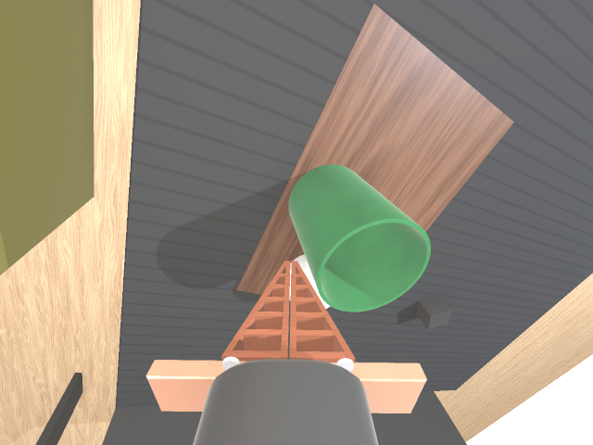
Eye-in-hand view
Q: Tell me whether the spot at pixel column 365, row 238 is left or right of the end effector. Use a full sentence.
A: To line up with the spot at pixel column 365, row 238, the gripper must shift right.
Q: How far forward of the tool tip is the mug at pixel column 368, row 253, along the tool axis? In m, please. Round it. Use a full sentence.
A: The mug at pixel column 368, row 253 lies ahead of the gripper tips, along the gripper axis, by 0.09 metres.
Q: How far back from the lens is the spot at pixel column 535, row 168? In m, please. Round it. Use a full sentence.
A: The camera is separated from the spot at pixel column 535, row 168 by 0.31 metres.
